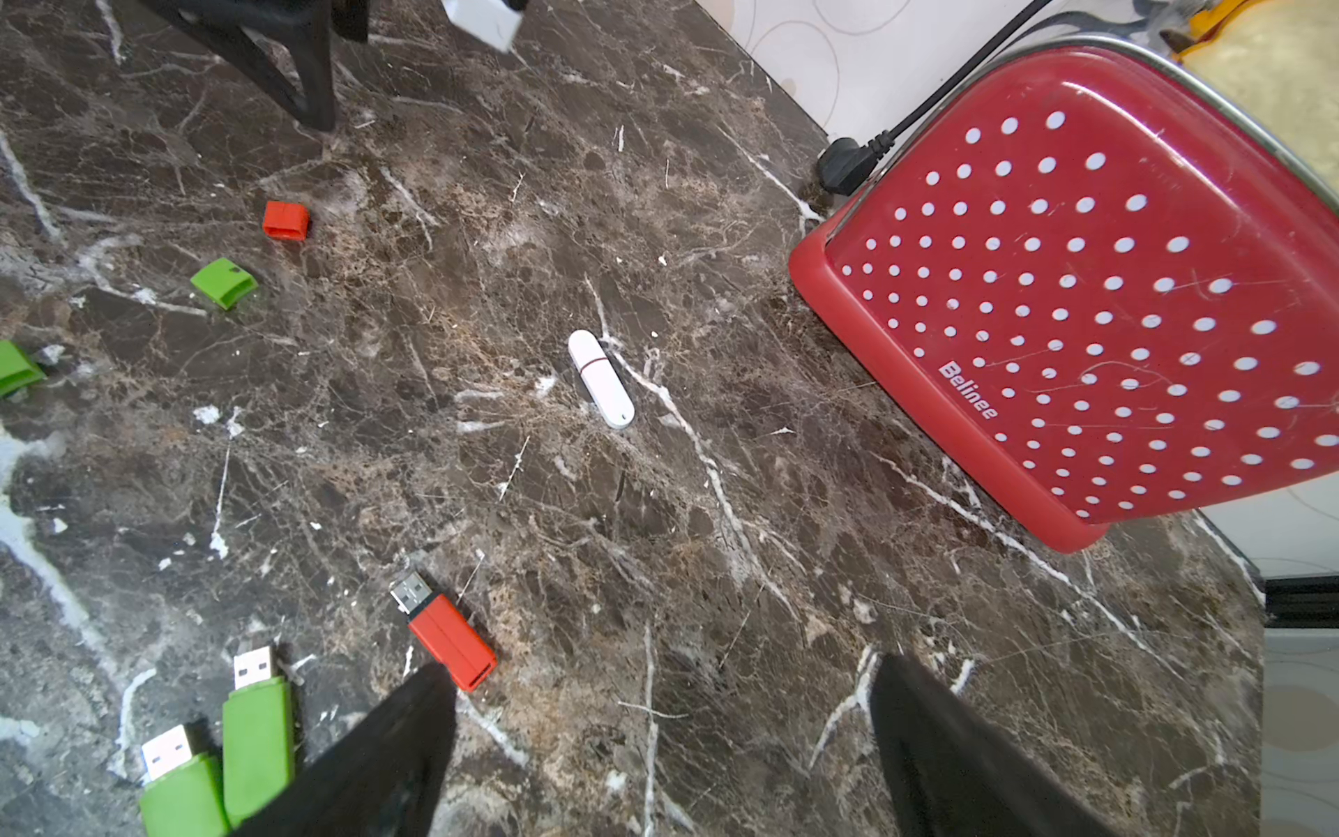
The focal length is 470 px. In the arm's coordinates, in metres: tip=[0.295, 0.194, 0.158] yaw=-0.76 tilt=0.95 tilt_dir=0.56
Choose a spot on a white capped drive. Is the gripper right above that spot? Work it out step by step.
White capped drive: pixel (599, 379)
Where the gripper would land: (569, 666)
Gap right in the picture ≈ 0.001 m
Gap up in the picture ≈ 0.136 m
Picture right, in the arm's axes = (cos(yaw), sin(yaw)) = (cos(-0.76), sin(-0.76)) = (0.725, -0.689)
Picture up, in the arm's axes = (-sin(yaw), cos(yaw)) = (0.689, 0.725)
Move = gap right × picture right + gap up × picture up = 0.001 × (0.725, -0.689) + 0.136 × (0.689, 0.725) = (0.094, 0.098) m
Target = tip + move = (0.295, 0.194) + (0.094, 0.098) = (0.389, 0.292) m
Distance to move = √(0.094² + 0.098²) = 0.136 m
Lined up (within 0.02 m)? 0.136 ≥ 0.02, so no
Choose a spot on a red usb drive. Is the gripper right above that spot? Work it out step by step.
Red usb drive: pixel (450, 637)
Where the gripper would land: (569, 666)
Gap right in the picture ≈ -0.053 m
Gap up in the picture ≈ 0.011 m
Picture right, in the arm's axes = (cos(yaw), sin(yaw)) = (cos(-0.76), sin(-0.76)) = (0.725, -0.689)
Picture up, in the arm's axes = (-sin(yaw), cos(yaw)) = (0.689, 0.725)
Move = gap right × picture right + gap up × picture up = -0.053 × (0.725, -0.689) + 0.011 × (0.689, 0.725) = (-0.031, 0.044) m
Target = tip + move = (0.295, 0.194) + (-0.031, 0.044) = (0.264, 0.238) m
Distance to move = √((-0.031)² + 0.044²) = 0.054 m
Lined up (within 0.02 m)? 0.054 ≥ 0.02, so no
